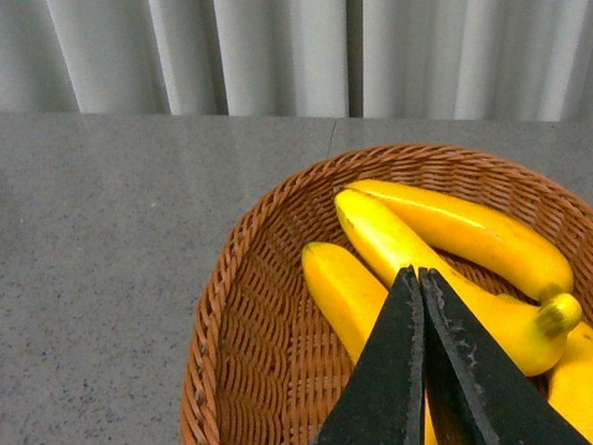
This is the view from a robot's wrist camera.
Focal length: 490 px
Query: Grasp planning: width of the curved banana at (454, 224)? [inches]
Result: 1.6
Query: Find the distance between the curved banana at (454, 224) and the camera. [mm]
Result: 365
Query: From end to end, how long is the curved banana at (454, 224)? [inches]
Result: 6.4
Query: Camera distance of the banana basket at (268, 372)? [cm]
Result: 28.7
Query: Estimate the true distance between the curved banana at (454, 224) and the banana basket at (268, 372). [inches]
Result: 6.5
